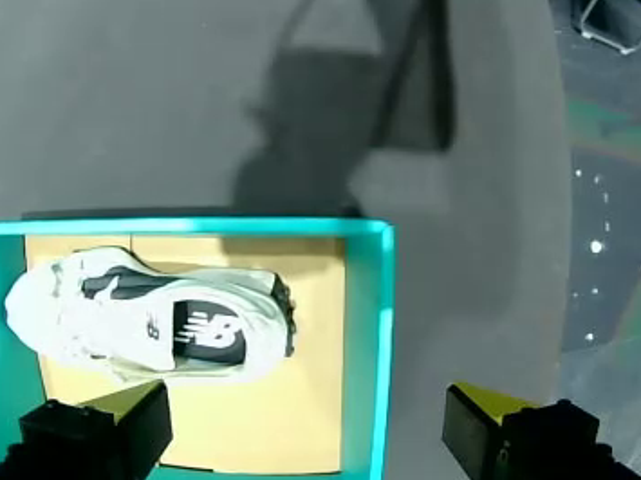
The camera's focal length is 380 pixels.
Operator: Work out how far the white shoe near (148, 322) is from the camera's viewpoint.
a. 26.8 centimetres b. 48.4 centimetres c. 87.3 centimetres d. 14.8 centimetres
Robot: a.
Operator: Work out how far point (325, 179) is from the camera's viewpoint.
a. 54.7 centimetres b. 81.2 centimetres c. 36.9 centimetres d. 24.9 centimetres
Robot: c.
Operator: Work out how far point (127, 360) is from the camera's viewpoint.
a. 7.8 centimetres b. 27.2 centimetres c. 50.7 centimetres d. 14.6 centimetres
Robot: b.
